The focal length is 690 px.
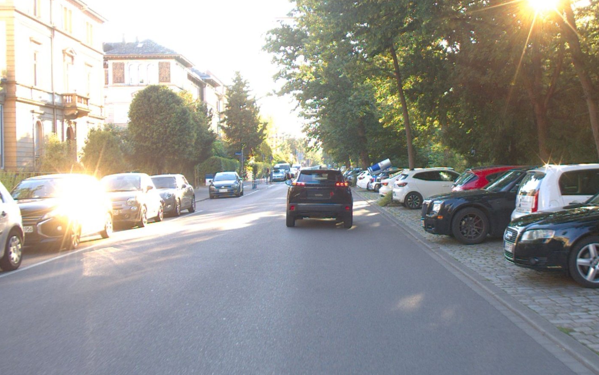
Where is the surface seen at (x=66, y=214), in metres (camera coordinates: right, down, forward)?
(-4.60, 0.50, 13.91)

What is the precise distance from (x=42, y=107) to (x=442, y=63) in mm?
25579

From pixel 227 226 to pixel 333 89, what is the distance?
38294 mm

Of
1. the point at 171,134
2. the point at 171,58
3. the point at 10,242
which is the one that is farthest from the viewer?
the point at 171,58

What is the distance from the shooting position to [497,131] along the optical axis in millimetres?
29154

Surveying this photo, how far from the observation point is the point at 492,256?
37.0 feet

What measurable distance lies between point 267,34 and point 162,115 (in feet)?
53.0

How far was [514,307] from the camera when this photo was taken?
752cm

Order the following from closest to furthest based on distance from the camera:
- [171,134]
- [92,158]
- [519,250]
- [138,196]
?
[519,250] → [138,196] → [92,158] → [171,134]

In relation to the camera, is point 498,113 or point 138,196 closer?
point 138,196

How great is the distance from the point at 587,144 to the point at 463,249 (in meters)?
13.7

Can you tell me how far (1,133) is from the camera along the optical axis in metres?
38.7

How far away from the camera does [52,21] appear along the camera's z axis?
44150 millimetres

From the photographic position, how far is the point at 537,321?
6682mm

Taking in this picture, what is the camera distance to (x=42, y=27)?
4250cm

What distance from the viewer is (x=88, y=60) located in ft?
167

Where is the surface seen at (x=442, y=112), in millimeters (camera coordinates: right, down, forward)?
(6101, -3044, 29070)

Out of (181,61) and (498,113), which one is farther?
(181,61)

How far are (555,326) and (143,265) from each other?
595cm

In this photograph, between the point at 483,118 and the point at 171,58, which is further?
the point at 171,58

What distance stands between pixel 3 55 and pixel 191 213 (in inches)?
833

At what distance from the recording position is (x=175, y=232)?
52.7ft

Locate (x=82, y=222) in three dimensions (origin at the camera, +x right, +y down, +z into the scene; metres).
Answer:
(-4.52, 0.70, 14.73)
